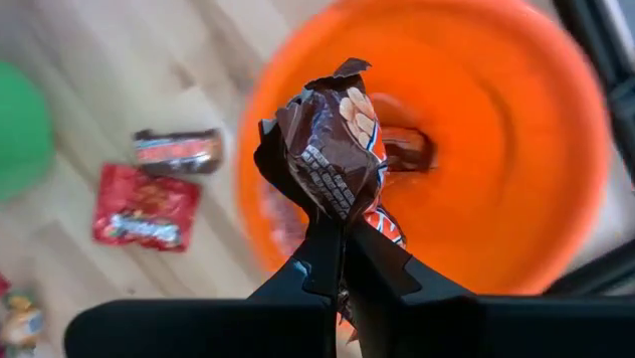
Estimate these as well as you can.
the orange basket @ (518, 149) further than 10 inches from cam
Nope
What depth would a depth sensor at the camera report for the brown candy bar @ (333, 140)?
3.6 inches
Which one's nearer, pixel (371, 271) or pixel (489, 260)?
Pixel (371, 271)
What depth does the camera see pixel (48, 208) at?
11.4 inches
Report the depth value at pixel (470, 17).
5.5 inches
What's the camera depth reading for pixel (495, 247)?
7.0 inches
Need depth of pixel (414, 167) from the camera.
10.2 inches
